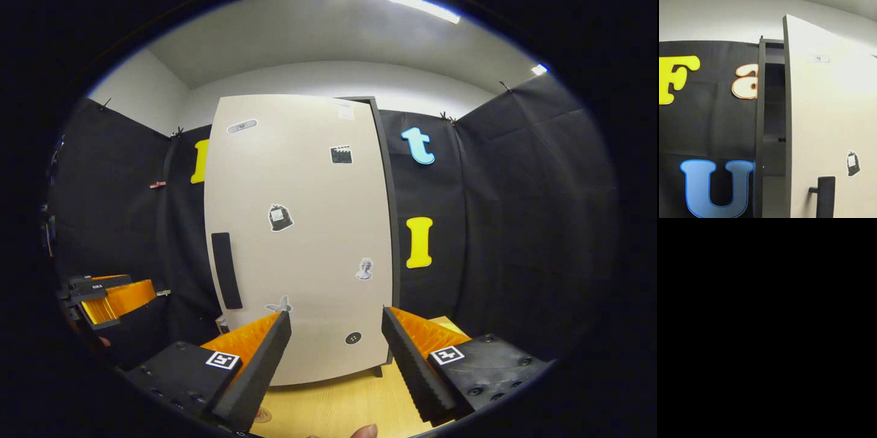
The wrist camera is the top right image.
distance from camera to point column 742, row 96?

94.3 centimeters.

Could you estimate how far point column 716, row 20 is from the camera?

113.6 centimeters.

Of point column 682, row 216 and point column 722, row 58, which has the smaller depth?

Point column 682, row 216.

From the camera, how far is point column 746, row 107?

91.7 centimeters.

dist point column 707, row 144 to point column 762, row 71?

49.5 centimeters.

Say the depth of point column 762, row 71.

46.8 centimeters.

